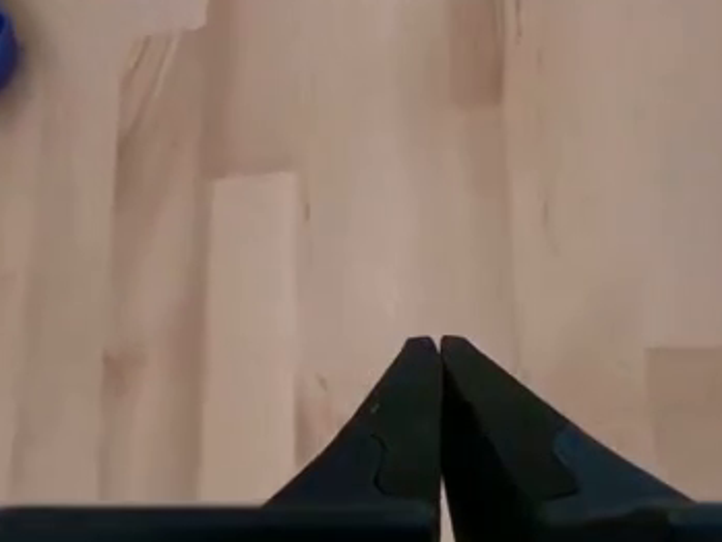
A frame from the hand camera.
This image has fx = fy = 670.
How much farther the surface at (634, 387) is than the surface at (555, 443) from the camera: 179 mm.
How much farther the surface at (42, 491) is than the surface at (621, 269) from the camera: 50 mm.
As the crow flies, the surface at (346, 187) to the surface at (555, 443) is 231 mm.
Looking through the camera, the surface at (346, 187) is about 293 mm away.
